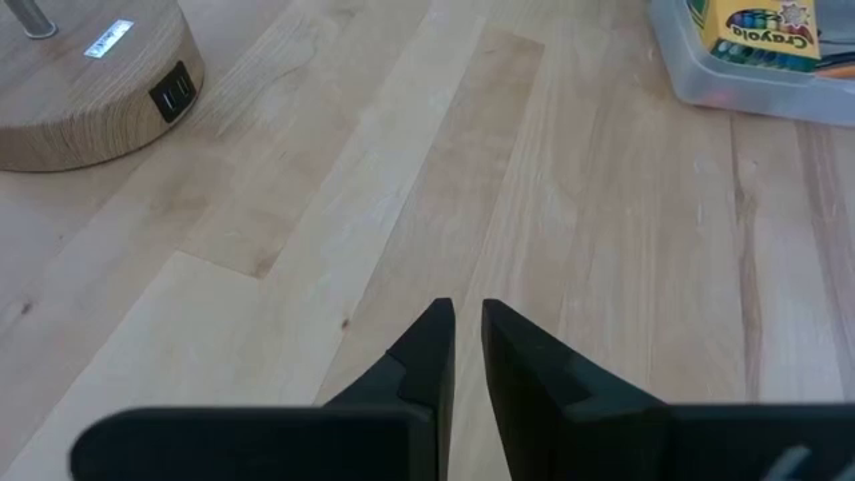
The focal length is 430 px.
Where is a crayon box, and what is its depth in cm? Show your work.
Pixel: (758, 32)
Edge pixels: (700, 35), (816, 35)
Span in the image = 816 - 700 = 116 px
Real span: about 7.6 cm
Depth = focal length * real span / span in the image = 430 * 7.6 / 116 = 28.2 cm
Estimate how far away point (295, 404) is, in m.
0.179
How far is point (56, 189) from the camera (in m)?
0.219
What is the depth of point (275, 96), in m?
0.268
